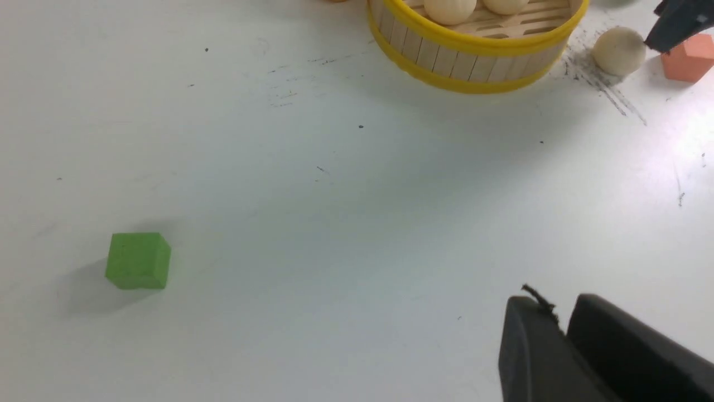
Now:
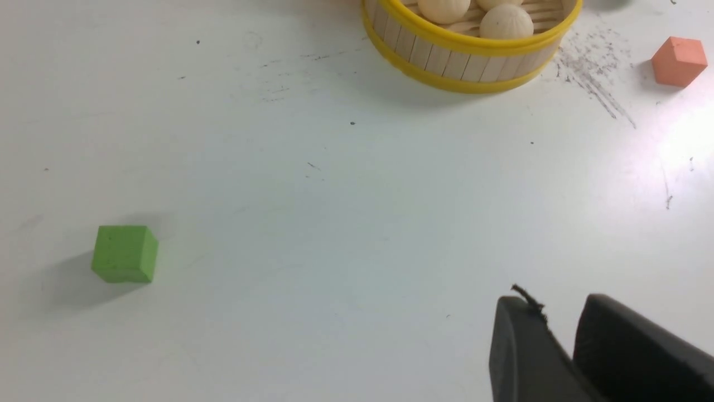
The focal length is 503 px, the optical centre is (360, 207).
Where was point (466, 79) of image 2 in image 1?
[473, 79]
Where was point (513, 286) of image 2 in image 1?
[523, 286]
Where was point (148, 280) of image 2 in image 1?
[161, 286]
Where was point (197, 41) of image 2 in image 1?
[206, 49]
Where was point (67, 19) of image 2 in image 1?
[77, 30]
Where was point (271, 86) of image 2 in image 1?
[280, 91]
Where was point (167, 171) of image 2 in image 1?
[178, 178]
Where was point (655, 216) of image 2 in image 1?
[667, 213]
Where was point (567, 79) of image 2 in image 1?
[575, 77]
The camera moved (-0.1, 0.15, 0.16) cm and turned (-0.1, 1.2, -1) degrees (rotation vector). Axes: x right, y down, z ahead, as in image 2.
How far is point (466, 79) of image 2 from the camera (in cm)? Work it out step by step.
In image 1: (473, 79)
Lens distortion: small
Corrected for the turn = (473, 79) rotated by (0.1, -1.2, 1) degrees = (464, 81)
Shift in x = 464 - 466 = -2 px, too small to triangulate
Depth ≈ 49.8 cm
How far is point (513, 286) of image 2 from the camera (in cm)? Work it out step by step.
In image 1: (523, 286)
Lens distortion: small
Corrected for the turn = (523, 286) rotated by (0.1, -1.2, 1) degrees = (510, 287)
Shift in x = 510 - 513 = -3 px, too small to triangulate
Depth ≈ 42.5 cm
